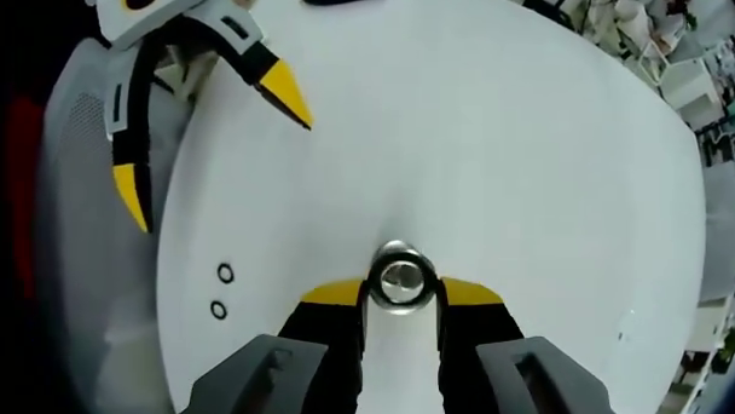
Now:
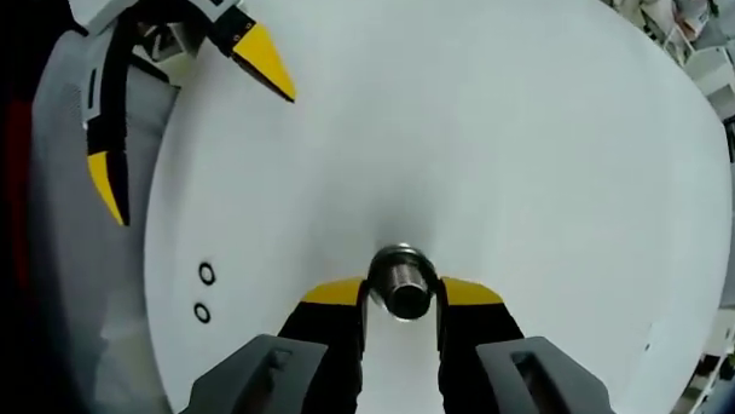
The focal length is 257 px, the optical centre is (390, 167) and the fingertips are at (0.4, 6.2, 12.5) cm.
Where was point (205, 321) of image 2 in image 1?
[222, 318]
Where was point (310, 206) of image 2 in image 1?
[319, 214]
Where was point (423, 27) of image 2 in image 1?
[414, 63]
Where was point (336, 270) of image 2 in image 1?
[337, 271]
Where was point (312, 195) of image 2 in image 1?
[321, 205]
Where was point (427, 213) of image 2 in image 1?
[422, 221]
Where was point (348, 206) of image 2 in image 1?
[353, 215]
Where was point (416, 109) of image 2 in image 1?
[409, 134]
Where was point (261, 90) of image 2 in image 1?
[280, 116]
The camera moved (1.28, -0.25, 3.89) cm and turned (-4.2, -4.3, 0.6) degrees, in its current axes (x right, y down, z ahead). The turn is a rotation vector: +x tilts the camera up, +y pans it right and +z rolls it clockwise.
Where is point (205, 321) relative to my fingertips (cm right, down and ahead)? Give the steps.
In image 1: (222, 318)
Lens distortion: too large to triangulate
Depth ≈ 14.3 cm
Right of the camera ≈ -15.3 cm
Down from the camera ≈ 12.8 cm
Offset = (right, down, depth) − fingertips = (-15.3, 12.8, 14.3) − (0.4, 6.2, 12.5) = (-15.7, 6.6, 1.8) cm
If I closed now, would that point be between the fingertips? no
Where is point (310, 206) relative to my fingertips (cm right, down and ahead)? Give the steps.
In image 1: (319, 214)
Lens distortion: small
Corrected for the turn = (319, 214) rotated by (4.2, 4.3, -0.6) degrees = (340, 195)
Disparity in x = 340 − 310 = 30 px
Pixels from centre = 340 − 390 = -50 px
Depth = (focal length × move right − pixels from centre × move ahead) / disparity = (257 × 1.28 − (-50) × 3.89) / 30 = (328.96 − (-194.5)) / 30 = 523.46 / 30 = 17.4 cm
Right of the camera ≈ -5.7 cm
Down from the camera ≈ 2.7 cm
Offset = (right, down, depth) − fingertips = (-5.7, 2.7, 17.4) − (0.4, 6.2, 12.5) = (-6.1, -3.5, 4.9) cm
If I closed now, would that point be between the fingertips? no
